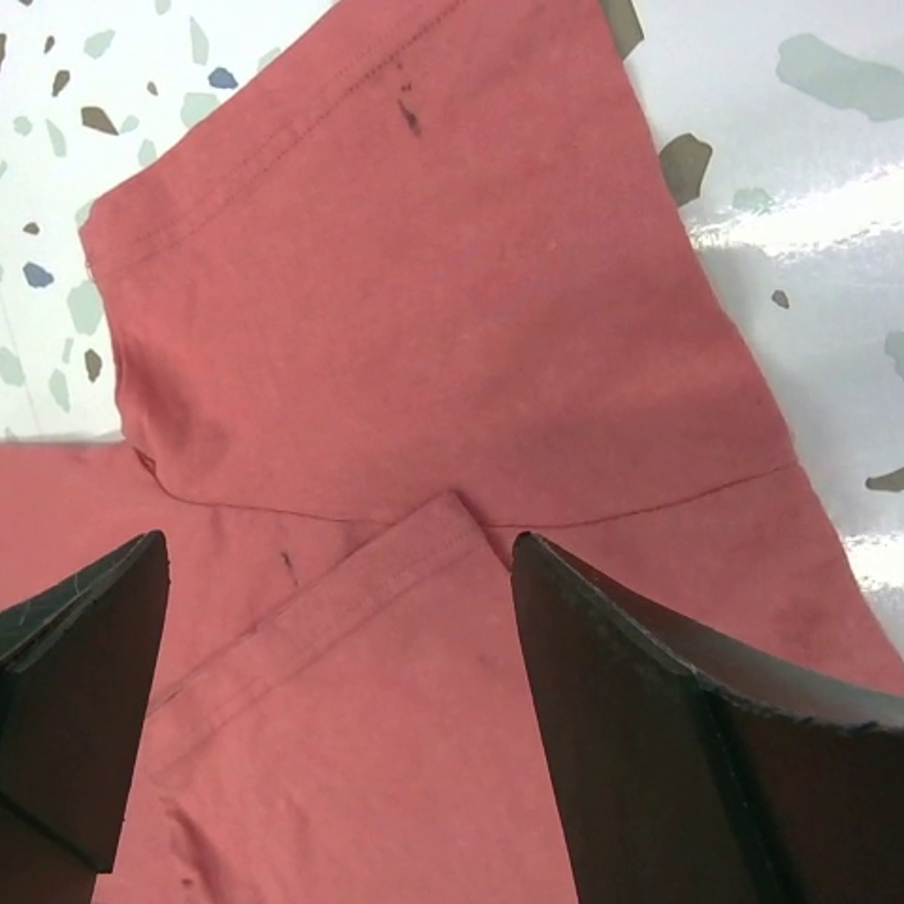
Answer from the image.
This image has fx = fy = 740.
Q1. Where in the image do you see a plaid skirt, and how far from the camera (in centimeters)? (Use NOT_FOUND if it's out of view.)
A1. NOT_FOUND

